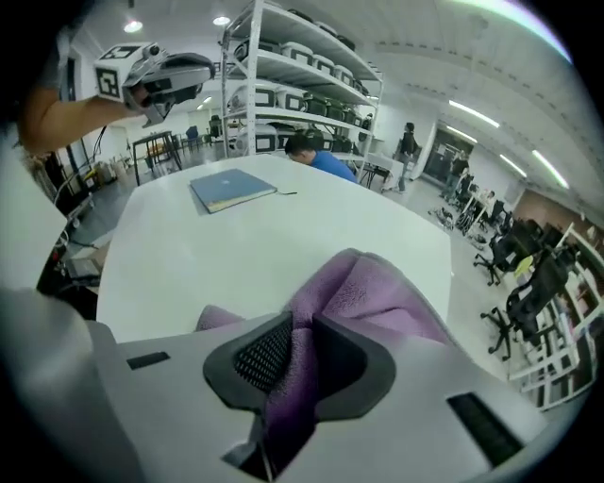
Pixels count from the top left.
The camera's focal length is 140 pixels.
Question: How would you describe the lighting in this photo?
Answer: The scene is brightly lit by artificial ceiling lights.

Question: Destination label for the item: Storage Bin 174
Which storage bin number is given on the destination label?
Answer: The destination label gives storage bin number 174.

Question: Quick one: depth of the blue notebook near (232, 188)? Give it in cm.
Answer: 27.8

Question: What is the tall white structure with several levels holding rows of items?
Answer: A shelving unit

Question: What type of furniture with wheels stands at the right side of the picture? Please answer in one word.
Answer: Chair

